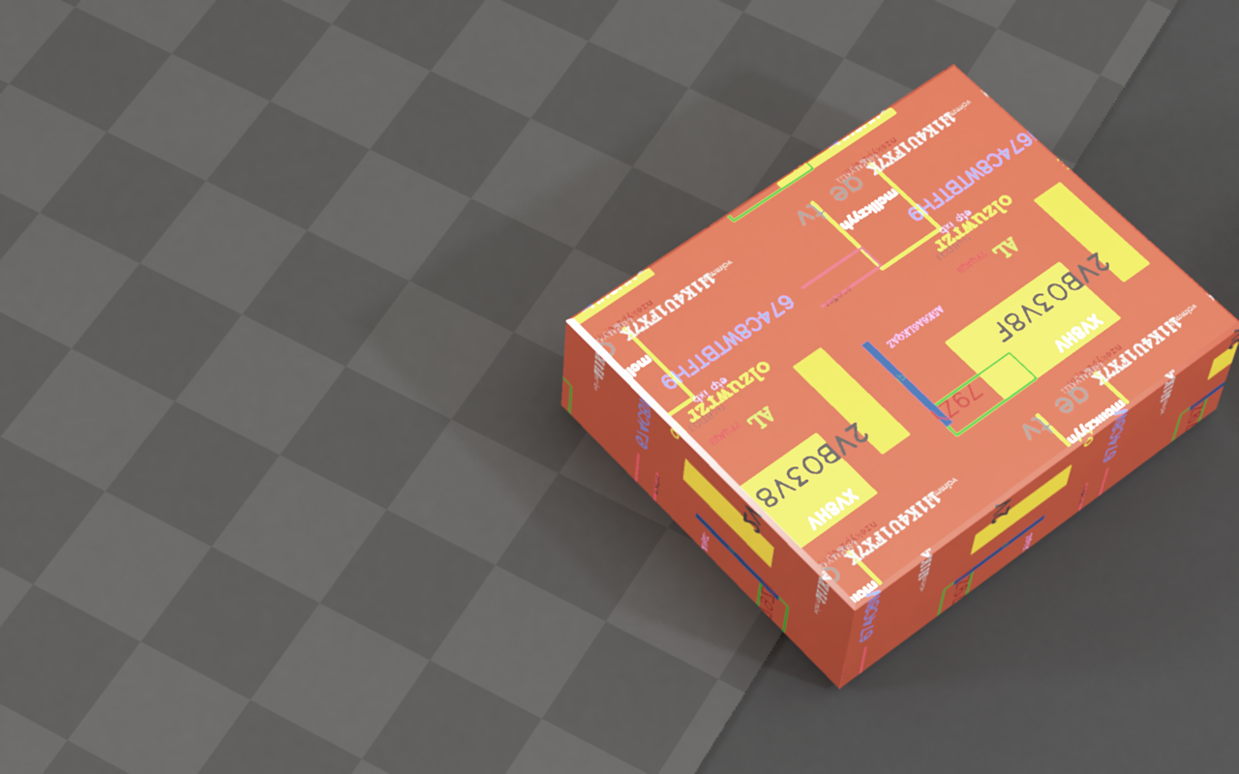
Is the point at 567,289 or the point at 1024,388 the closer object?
the point at 1024,388

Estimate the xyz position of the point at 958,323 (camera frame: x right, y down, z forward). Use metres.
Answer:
(0.057, -0.011, 0.603)

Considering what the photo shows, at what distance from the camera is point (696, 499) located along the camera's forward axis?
59.7 cm

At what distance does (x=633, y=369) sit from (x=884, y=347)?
0.042 metres

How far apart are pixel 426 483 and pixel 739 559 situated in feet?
0.185

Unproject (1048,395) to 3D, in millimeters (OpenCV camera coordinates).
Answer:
(71, 1, 595)

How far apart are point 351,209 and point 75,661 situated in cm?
10.3

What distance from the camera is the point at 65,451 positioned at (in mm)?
612

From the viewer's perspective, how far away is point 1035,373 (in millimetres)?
597

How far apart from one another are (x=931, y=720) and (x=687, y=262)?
0.287 ft

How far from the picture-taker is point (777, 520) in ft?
1.900

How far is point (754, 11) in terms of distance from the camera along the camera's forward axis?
2.211ft

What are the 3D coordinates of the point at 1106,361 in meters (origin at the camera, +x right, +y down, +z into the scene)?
(0.082, -0.004, 0.600)

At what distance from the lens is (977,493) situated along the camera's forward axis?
0.584 m

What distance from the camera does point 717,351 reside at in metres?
0.597

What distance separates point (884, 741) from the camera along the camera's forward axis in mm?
589

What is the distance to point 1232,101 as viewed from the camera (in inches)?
26.29

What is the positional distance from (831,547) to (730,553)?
2.7 centimetres

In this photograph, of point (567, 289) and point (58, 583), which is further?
point (567, 289)

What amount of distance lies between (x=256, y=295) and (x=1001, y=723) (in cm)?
15.1
